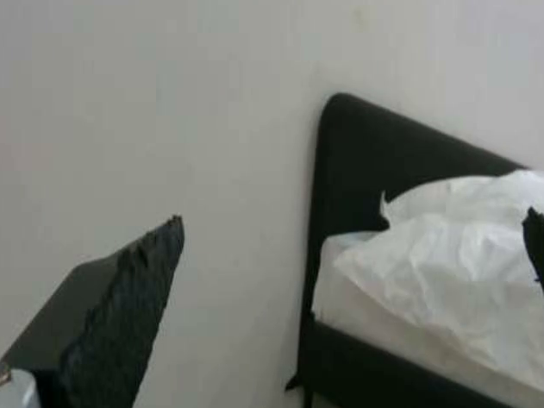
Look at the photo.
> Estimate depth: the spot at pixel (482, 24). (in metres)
Maybe 1.680 metres.
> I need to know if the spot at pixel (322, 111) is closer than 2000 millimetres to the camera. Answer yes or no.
yes
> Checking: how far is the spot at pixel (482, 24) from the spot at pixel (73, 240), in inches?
Best guess: 63.8 inches.
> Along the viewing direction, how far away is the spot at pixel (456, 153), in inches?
Approximately 60.3 inches.
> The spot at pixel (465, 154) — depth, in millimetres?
Around 1567 millimetres.
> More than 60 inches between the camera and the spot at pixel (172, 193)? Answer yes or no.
no
